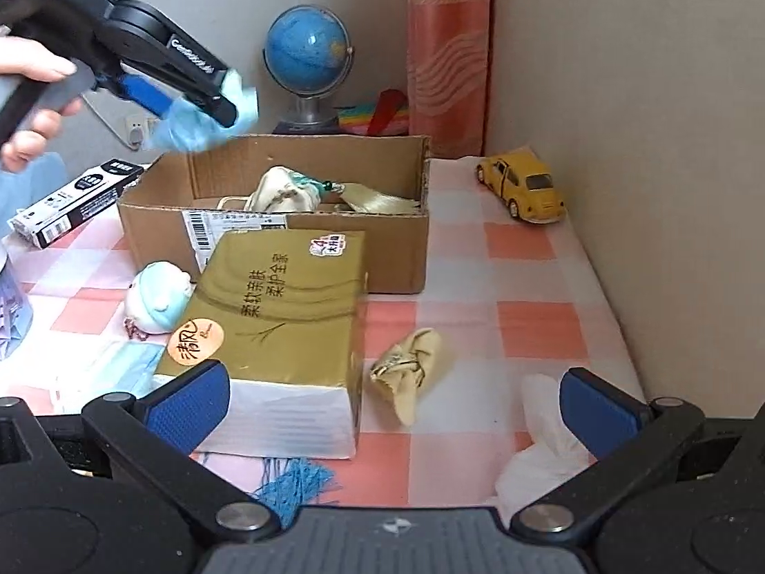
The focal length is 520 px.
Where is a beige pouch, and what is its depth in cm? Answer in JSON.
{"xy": [411, 369], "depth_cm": 27.5}
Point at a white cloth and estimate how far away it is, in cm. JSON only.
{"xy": [543, 432], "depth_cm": 22.8}
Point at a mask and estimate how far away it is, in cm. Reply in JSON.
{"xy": [194, 128], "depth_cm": 32.4}
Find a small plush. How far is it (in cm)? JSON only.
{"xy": [156, 297], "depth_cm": 30.2}
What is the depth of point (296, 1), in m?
1.184
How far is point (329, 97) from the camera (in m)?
1.316
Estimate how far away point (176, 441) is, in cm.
9.9
